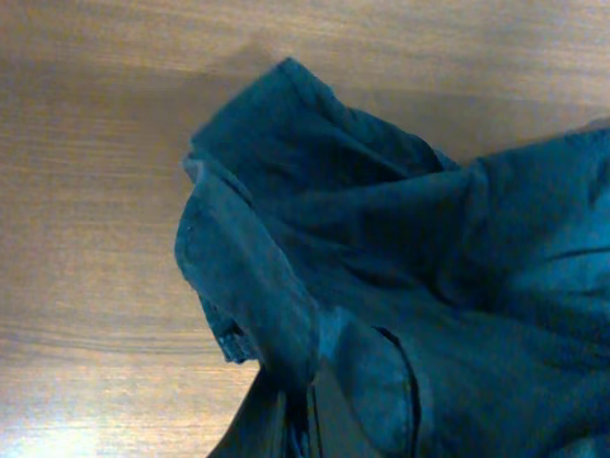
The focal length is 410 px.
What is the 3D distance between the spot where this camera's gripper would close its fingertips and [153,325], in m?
0.319

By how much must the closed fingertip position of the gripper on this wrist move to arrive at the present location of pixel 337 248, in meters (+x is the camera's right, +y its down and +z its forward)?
(0.032, -0.015, 0.301)

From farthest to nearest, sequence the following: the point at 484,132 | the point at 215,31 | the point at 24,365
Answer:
the point at 484,132 → the point at 215,31 → the point at 24,365

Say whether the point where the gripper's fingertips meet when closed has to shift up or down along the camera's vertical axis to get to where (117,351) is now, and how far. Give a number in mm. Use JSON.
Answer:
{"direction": "down", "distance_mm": 77}

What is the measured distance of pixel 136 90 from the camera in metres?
0.389

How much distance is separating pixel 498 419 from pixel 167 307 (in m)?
0.326

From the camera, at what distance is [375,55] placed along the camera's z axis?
0.427 meters

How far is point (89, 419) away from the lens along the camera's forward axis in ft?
1.194

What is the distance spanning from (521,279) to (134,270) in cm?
37.7

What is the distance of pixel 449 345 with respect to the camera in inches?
15.56

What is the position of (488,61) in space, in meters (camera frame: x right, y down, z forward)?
(0.199, -0.181, 0.445)

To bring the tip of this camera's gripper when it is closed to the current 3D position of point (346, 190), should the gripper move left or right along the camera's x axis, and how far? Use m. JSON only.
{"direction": "right", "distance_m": 0.041}

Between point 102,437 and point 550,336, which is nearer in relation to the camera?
point 102,437

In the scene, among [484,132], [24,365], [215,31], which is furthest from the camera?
[484,132]

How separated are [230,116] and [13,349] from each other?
0.286 metres

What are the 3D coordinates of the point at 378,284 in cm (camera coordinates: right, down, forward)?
(7.0, 5.3, 39.9)

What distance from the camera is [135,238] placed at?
380 mm

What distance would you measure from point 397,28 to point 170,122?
0.253 m

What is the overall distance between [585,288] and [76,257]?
50.3 centimetres

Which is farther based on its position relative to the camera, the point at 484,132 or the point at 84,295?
the point at 484,132

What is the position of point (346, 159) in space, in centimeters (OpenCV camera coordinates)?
(4.0, -6.7, 40.2)

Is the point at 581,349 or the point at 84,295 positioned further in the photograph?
the point at 581,349

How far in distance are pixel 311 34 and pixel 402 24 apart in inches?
3.86

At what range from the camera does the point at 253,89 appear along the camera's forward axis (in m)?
0.401

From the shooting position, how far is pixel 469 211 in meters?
0.409

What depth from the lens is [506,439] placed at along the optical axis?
37.8 cm

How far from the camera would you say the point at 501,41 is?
44.9cm
